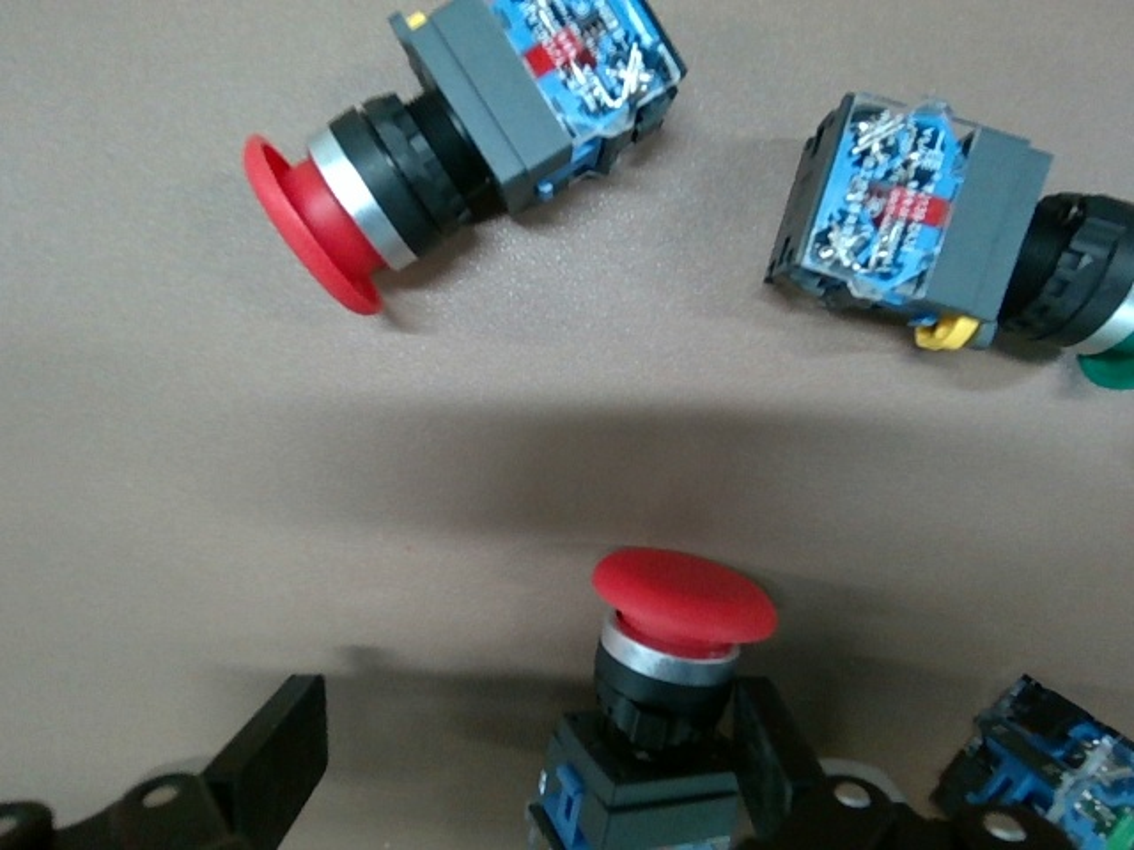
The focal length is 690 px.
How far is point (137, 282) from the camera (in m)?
0.15
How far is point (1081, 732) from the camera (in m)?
0.15
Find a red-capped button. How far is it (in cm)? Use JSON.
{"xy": [684, 602], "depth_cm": 13.6}
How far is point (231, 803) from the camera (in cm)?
11.1
